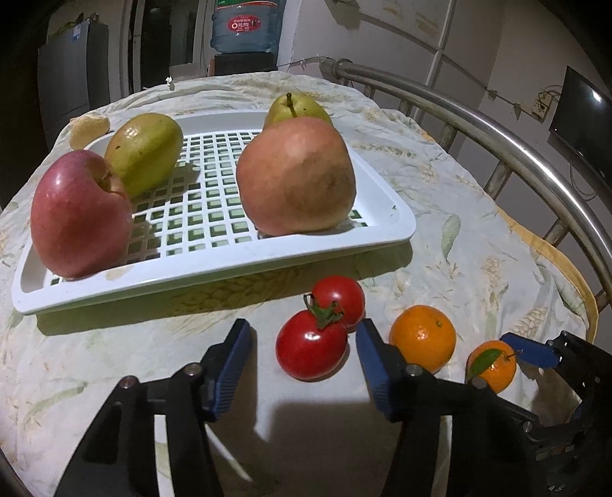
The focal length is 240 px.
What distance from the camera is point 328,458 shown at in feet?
0.272

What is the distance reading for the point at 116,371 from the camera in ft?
0.286

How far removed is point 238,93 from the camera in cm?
41.4

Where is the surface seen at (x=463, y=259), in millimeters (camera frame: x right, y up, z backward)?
(155, 3, -188)

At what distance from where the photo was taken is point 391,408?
0.063m

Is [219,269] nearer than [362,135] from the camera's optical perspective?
Yes

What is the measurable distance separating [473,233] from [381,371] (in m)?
0.233

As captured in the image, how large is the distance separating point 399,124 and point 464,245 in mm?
327

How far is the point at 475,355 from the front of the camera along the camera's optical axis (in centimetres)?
11.4

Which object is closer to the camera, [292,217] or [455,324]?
[292,217]

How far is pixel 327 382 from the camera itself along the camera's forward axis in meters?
0.109

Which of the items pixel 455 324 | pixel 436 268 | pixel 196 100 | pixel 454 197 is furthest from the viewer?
pixel 196 100

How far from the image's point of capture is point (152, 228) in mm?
146

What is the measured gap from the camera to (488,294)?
0.163 m

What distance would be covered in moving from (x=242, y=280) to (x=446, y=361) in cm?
13.0

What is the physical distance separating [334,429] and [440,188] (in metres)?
0.299

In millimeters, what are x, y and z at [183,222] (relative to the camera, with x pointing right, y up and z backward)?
(-86, 29, -153)

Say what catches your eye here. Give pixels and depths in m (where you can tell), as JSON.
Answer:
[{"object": "white slotted tray", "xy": [214, 275], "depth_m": 0.108}, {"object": "metal rail", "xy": [497, 126]}, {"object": "leafed mandarin", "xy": [493, 367]}, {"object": "water bottle", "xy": [244, 23]}, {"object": "large pink apple", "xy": [80, 220]}]
